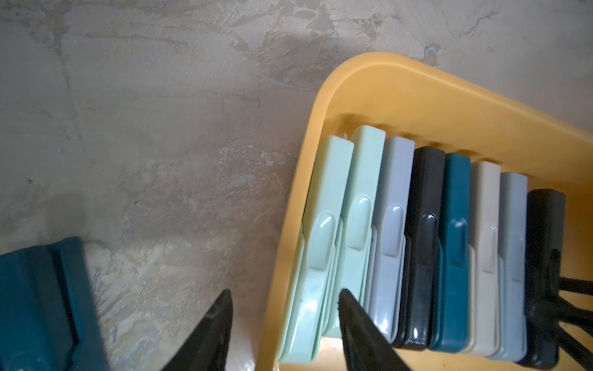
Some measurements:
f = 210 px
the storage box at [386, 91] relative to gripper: Right 6.1 cm, then up 7.6 cm, then forward 8.0 cm.
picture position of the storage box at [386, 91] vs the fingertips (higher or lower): Higher.
